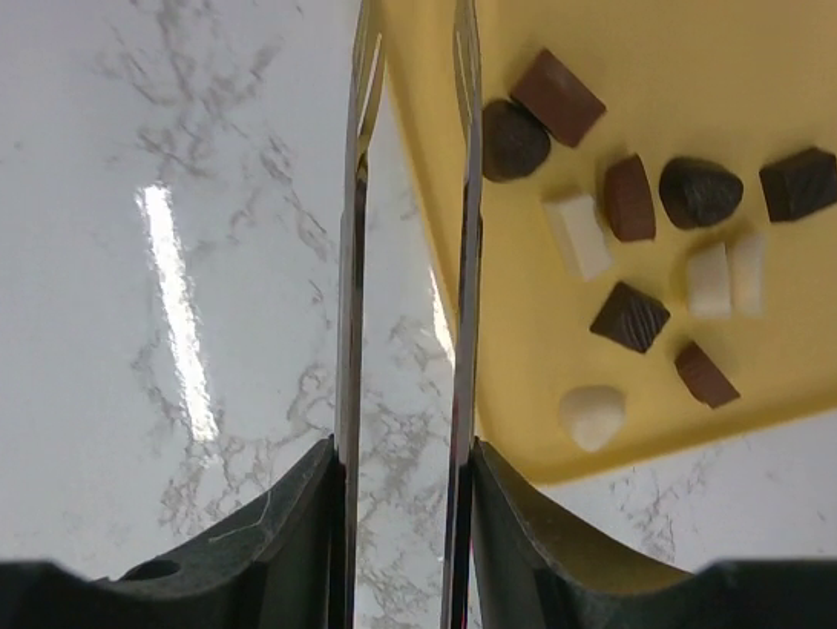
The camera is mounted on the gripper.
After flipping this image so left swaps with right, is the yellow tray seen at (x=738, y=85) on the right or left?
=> left
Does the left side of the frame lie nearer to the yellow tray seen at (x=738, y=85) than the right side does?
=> no
